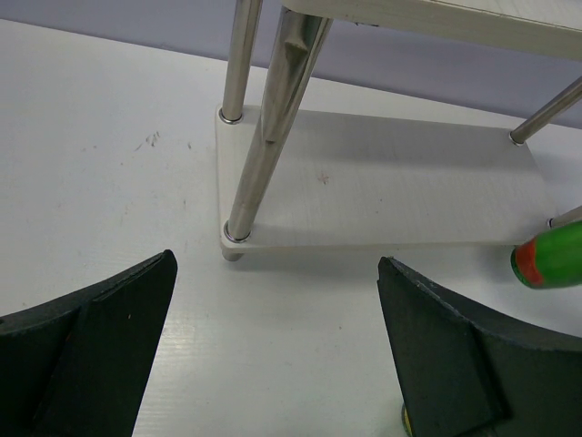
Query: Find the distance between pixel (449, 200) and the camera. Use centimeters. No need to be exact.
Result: 48
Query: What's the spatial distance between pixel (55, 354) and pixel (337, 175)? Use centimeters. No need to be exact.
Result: 40
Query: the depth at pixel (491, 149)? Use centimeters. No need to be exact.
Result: 54
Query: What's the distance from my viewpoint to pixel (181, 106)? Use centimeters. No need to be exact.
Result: 51
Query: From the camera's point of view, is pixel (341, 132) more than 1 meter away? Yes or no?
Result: no
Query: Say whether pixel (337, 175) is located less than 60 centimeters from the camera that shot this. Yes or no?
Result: yes
